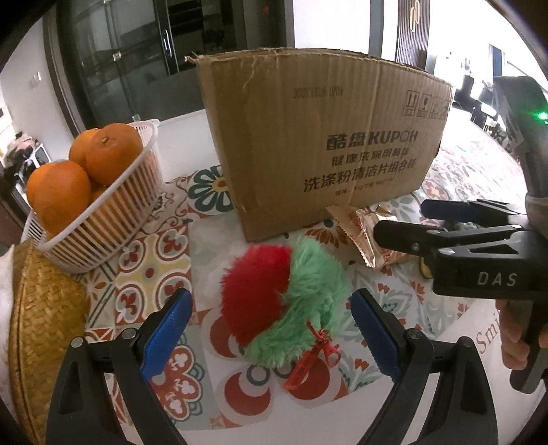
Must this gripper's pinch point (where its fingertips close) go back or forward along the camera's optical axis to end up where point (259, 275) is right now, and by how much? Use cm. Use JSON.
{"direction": "back", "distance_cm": 1.9}

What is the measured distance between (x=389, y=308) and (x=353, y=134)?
14.0 centimetres

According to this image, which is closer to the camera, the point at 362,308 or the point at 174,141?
the point at 362,308

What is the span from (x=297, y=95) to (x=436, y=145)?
180mm

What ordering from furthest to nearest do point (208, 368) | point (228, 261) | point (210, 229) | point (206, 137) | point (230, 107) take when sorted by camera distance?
1. point (206, 137)
2. point (210, 229)
3. point (228, 261)
4. point (208, 368)
5. point (230, 107)

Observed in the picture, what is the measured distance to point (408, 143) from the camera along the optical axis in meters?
0.15

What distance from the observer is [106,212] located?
15.7 centimetres

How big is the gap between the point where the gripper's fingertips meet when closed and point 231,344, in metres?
0.06

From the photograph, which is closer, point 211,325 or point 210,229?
point 211,325

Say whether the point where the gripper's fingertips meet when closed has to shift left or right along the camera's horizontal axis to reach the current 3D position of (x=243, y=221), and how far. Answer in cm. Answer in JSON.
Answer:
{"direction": "left", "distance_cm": 2.2}

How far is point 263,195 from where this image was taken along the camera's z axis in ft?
0.48

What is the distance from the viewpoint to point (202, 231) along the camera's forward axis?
208mm

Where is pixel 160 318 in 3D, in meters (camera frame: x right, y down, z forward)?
(-0.050, 0.038, 0.079)

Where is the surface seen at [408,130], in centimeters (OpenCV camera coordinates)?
(11.6, -8.7, 13.6)

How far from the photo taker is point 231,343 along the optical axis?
0.464 feet

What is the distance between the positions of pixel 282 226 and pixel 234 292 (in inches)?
3.36

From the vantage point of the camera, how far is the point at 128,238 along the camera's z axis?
20.0 centimetres

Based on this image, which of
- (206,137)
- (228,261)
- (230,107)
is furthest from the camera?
(206,137)

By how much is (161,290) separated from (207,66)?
177 mm

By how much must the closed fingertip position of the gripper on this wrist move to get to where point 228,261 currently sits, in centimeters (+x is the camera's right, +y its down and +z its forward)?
(-3.8, -0.9, 5.5)

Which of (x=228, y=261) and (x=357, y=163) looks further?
(x=228, y=261)

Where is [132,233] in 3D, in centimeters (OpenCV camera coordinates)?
(-15.8, 0.1, 20.3)

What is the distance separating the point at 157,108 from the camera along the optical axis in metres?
0.41

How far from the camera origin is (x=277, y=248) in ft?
0.42

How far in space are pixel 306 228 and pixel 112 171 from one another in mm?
201

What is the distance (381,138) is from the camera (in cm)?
13.7

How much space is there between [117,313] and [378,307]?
21.7 centimetres
